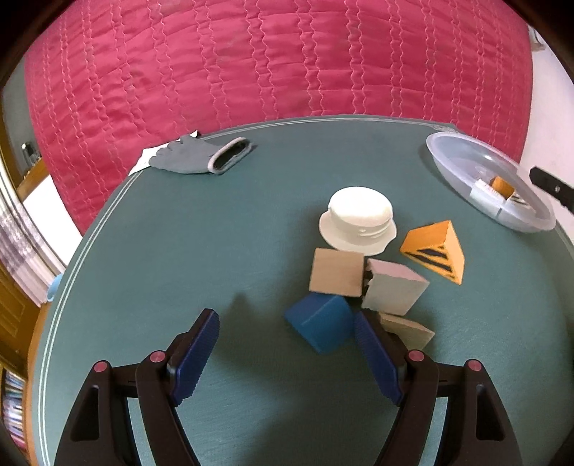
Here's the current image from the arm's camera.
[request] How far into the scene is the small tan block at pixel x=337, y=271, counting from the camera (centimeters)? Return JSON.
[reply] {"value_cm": 12.2}
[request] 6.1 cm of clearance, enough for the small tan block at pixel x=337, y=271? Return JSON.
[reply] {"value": true}
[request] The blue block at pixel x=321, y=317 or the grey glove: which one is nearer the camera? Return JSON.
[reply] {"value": "blue block"}
